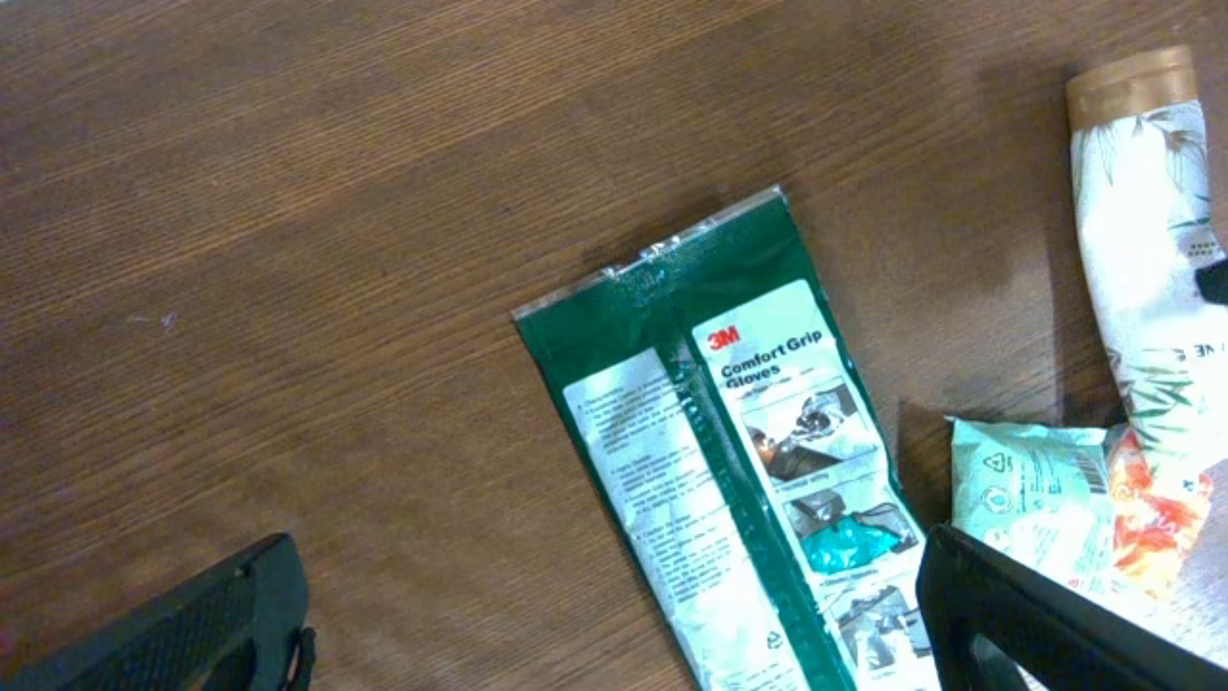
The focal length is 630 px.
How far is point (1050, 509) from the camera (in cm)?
28.9
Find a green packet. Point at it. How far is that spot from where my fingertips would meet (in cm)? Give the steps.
Where the fingertips would meet: at (609, 566), depth ≈ 9.5 cm
Green packet: at (710, 396), depth ≈ 30.1 cm
Ahead = object depth - fingertip depth = 30.1 - 9.5 = 20.6 cm
Right of the fingertips ≈ 4.7 cm
Down from the fingertips ≈ -0.9 cm
Distance = √(ahead² + right² + down²) = √(20.6² + 4.7² + (-0.9)²) = 21.1 cm
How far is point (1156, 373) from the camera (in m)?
0.306
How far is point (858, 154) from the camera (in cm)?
33.0
